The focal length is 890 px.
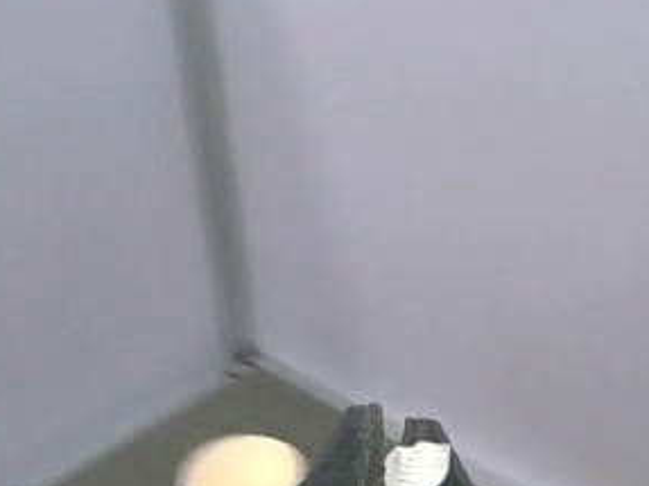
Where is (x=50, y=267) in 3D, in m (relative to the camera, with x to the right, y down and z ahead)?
(-0.277, 0.027, 0.934)

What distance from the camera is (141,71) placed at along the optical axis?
0.942 metres

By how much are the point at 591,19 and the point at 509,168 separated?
147 millimetres

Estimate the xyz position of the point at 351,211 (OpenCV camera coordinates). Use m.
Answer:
(0.029, -0.031, 0.916)

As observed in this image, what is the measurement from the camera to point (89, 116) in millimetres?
915

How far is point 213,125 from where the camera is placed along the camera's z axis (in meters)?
1.011

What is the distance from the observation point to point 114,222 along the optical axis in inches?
38.19

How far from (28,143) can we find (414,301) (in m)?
0.401

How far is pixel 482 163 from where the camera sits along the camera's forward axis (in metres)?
0.767

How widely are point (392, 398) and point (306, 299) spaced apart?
0.157 meters

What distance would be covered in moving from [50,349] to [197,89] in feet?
1.045

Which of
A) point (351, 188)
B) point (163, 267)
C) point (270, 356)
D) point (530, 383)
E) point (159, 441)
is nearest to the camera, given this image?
point (530, 383)

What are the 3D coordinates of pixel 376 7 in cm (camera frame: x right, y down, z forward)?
(4.7, -20.3, 79.5)

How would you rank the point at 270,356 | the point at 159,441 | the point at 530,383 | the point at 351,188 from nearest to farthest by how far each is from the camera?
1. the point at 530,383
2. the point at 351,188
3. the point at 159,441
4. the point at 270,356

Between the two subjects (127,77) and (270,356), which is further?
(270,356)

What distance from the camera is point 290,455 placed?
0.668 metres

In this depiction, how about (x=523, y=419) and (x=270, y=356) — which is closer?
(x=523, y=419)

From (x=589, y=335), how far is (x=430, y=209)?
0.190 metres

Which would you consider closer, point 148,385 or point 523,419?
point 523,419

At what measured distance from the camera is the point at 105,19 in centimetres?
89.9

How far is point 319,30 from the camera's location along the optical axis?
856 millimetres

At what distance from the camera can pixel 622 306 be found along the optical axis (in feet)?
2.328

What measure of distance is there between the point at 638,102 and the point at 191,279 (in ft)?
1.948
